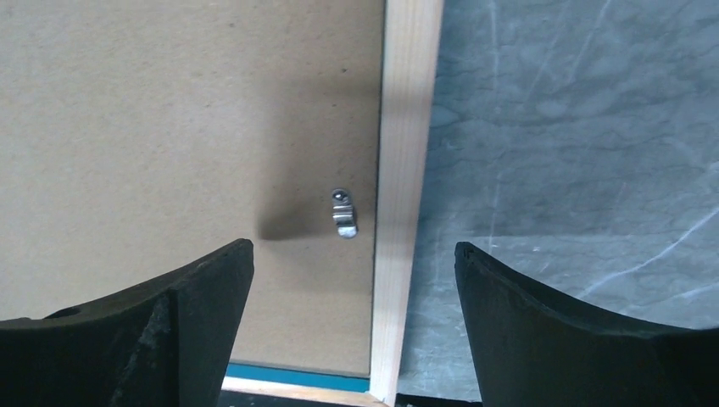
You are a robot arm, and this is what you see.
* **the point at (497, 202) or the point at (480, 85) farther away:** point at (497, 202)
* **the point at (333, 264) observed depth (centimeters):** 17.4
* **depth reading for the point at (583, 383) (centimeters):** 6.1
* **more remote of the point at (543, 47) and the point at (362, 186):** point at (362, 186)
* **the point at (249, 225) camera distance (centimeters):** 16.5
